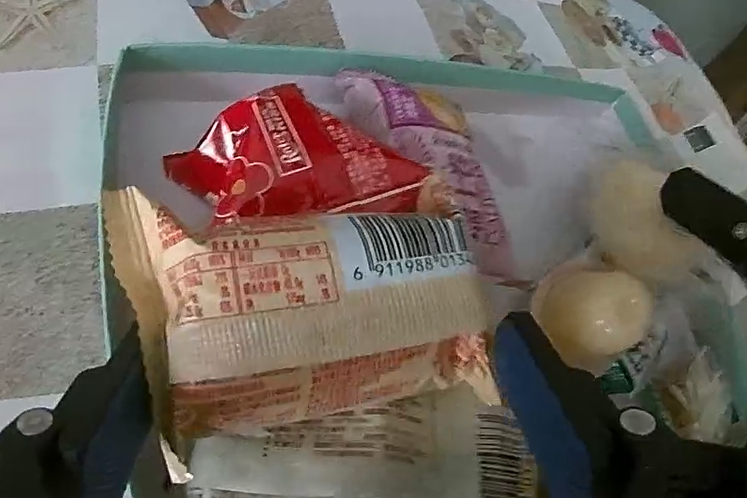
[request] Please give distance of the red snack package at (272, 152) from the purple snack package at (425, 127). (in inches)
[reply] Around 2.6 inches, point to point.
